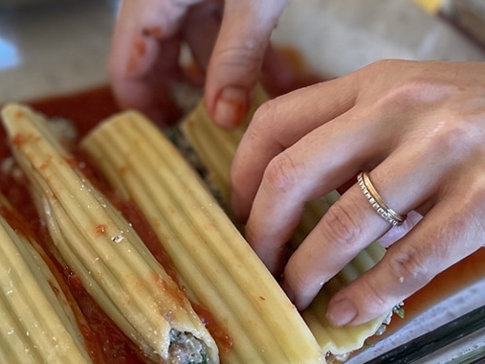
### Estimate how far the gold ring near 377,200 lies from the pale yellow pasta near 26,339 in the physical scene.
That's roughly 11.0 cm.

### depth from camera for the point at 478,105
26.4 cm, roughly.

### Say the depth of the point at 424,238.
It's about 26.6 cm away.

### Estimate the distance between the camera and the pale yellow pasta near 26,339.
It's 28.6 cm away.

### distance camera the gold ring
Approximately 26.9 cm.

